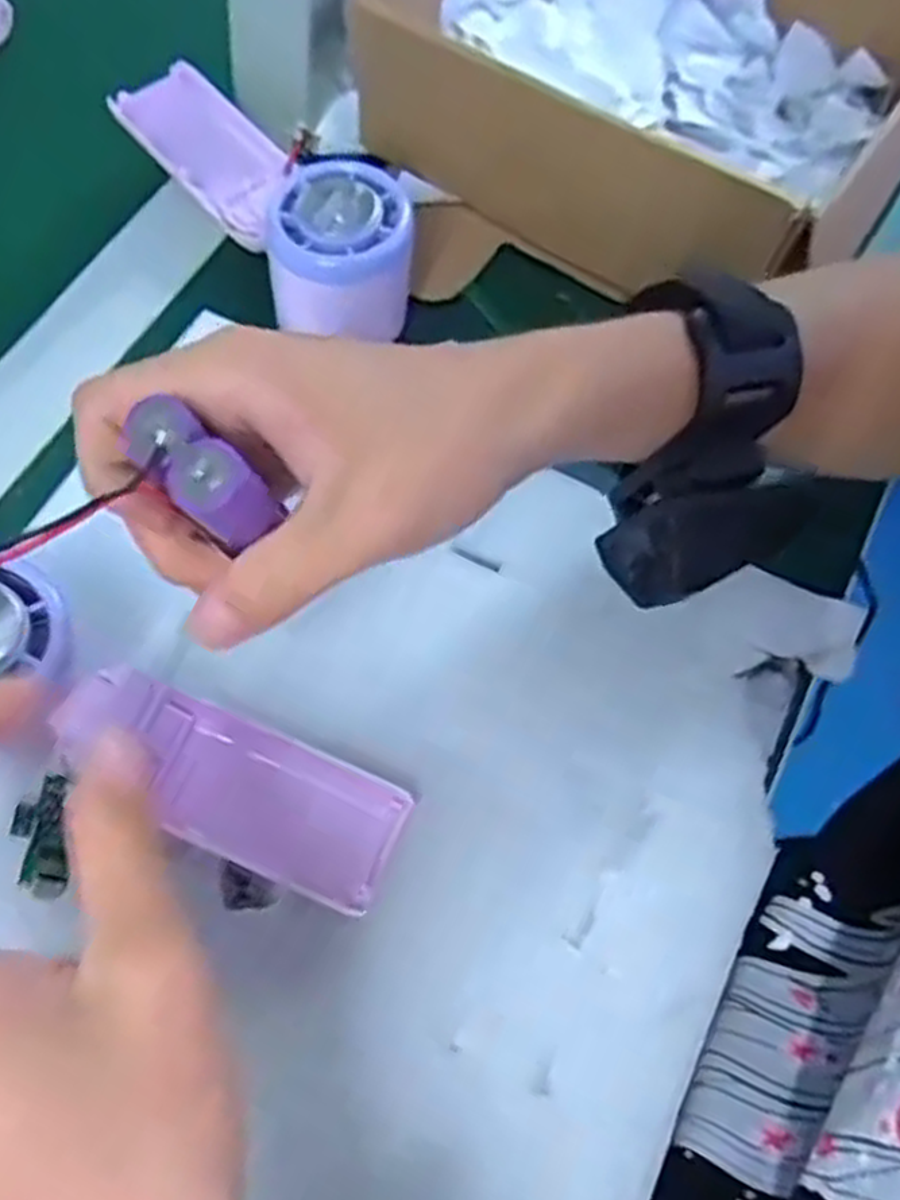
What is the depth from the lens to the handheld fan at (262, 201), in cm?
39.9
